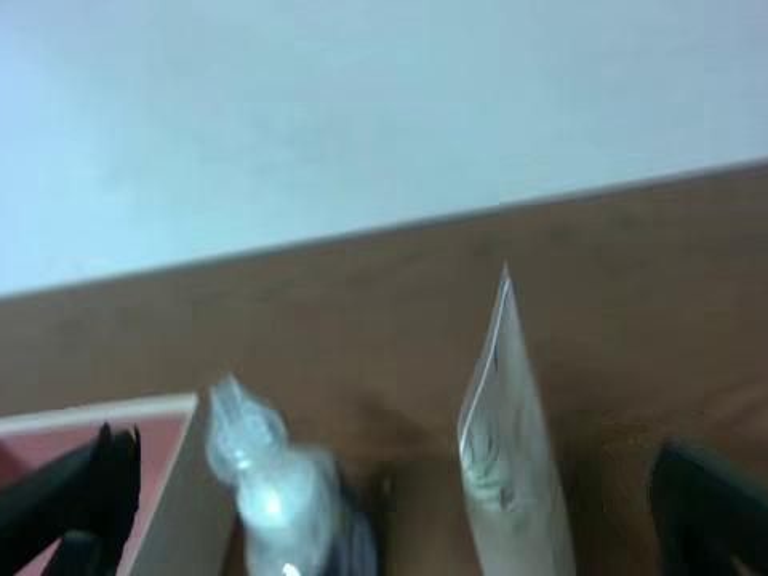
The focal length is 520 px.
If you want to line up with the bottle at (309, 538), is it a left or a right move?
left

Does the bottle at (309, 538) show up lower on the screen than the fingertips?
yes

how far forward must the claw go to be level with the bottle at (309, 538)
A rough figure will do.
11 centimeters

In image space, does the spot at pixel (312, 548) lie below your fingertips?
yes

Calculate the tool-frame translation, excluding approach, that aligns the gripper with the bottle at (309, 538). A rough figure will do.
left 4 centimeters, then down 15 centimeters

